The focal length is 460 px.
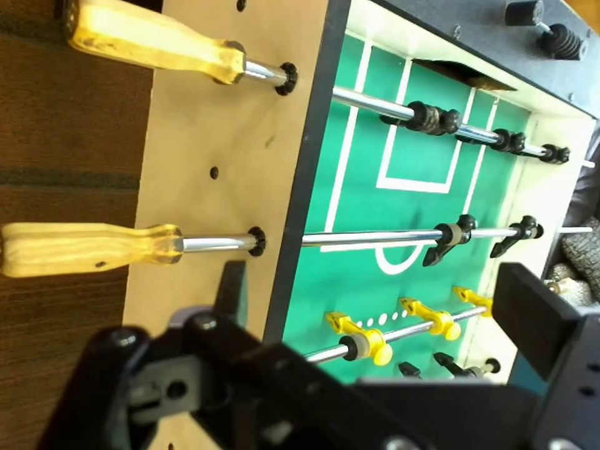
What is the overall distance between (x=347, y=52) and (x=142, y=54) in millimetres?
312

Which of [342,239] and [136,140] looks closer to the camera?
[342,239]

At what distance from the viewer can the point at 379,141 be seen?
25.20 inches

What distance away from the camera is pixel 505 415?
0.089 metres

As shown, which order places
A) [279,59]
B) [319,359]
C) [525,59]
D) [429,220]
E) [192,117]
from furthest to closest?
[429,220]
[525,59]
[319,359]
[192,117]
[279,59]

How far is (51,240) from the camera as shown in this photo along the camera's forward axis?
0.291 metres

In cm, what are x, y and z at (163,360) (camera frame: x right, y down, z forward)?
(-3.3, 3.2, 10.9)

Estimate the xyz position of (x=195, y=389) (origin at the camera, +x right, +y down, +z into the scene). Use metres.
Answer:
(-0.027, 0.042, 0.116)

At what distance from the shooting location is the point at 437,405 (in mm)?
91

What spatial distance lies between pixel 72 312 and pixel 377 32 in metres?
1.113

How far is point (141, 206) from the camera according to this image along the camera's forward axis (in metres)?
0.609

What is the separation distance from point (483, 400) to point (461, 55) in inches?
20.74

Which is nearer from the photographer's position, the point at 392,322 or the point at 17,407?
the point at 392,322

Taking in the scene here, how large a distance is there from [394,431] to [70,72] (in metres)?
1.191

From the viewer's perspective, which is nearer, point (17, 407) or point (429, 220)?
point (429, 220)

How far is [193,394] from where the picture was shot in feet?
0.379

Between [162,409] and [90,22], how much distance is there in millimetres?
245

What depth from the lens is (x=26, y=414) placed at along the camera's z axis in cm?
124.3

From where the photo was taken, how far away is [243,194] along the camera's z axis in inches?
17.60

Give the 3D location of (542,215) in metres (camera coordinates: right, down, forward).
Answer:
(0.482, -0.018, 0.935)

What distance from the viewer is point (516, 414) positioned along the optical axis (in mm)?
89

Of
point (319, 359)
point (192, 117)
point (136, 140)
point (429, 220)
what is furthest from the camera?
point (136, 140)

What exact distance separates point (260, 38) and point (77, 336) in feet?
3.737
